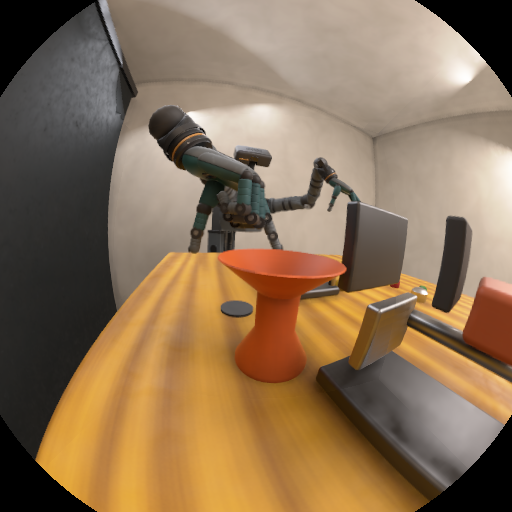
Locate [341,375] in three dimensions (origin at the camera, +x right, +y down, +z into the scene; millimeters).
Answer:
(66, 93, 109)

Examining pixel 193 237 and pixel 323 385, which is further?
pixel 193 237

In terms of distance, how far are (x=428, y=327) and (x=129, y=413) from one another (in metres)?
0.225

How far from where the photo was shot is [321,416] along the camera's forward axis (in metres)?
0.087

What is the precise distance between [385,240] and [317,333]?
13.4 cm

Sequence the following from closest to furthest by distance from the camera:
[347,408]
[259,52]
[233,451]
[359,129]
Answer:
[233,451], [347,408], [259,52], [359,129]

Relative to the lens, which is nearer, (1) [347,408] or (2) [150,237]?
(1) [347,408]

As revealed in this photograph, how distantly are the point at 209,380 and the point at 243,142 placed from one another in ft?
6.165

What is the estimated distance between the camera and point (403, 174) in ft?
5.436

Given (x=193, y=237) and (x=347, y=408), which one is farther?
(x=193, y=237)

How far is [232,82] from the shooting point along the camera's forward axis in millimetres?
1310

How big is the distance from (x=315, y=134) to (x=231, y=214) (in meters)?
2.204

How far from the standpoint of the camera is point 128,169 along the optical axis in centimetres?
127.1

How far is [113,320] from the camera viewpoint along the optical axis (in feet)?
0.569

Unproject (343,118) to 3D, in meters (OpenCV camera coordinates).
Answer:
(1.183, -1.858, 1.755)

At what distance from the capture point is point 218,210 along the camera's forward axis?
91.7 centimetres

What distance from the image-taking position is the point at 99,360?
0.104m

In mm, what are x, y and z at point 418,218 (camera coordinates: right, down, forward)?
(1969, -454, 1542)

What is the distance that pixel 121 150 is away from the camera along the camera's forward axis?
1.198 m

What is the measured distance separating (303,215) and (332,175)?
127.5 centimetres

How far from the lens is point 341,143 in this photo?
186.8cm

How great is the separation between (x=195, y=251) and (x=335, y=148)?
93.04 inches

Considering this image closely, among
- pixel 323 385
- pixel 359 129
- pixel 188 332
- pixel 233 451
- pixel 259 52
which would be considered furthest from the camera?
pixel 359 129
